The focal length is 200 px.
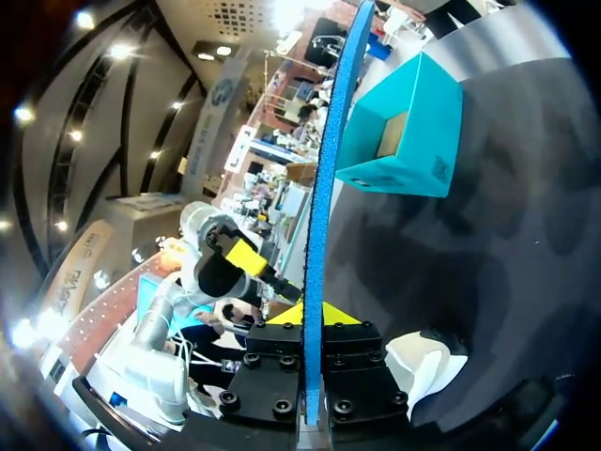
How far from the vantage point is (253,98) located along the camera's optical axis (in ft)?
17.073

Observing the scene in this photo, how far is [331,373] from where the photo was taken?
6.0cm

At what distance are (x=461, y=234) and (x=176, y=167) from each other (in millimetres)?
7594

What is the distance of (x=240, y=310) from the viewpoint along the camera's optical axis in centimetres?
215.3

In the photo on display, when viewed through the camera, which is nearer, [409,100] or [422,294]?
[422,294]

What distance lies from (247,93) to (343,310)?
6906 mm

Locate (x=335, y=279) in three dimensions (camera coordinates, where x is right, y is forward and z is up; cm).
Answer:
(7.1, 63.6, -15.9)

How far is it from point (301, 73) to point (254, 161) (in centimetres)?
333.4

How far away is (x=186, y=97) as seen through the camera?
13.910 ft

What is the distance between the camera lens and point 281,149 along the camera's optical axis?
2669 millimetres

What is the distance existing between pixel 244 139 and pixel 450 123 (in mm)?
6544

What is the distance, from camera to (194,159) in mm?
5412

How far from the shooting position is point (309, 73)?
484.4cm

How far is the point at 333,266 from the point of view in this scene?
685 mm

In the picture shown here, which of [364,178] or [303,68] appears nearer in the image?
[364,178]

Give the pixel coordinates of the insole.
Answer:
(329, 188)

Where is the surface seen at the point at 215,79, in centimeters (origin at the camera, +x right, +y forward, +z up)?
(-315.5, 433.0, 484.9)

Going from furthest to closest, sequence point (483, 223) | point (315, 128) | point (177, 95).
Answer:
point (177, 95)
point (315, 128)
point (483, 223)
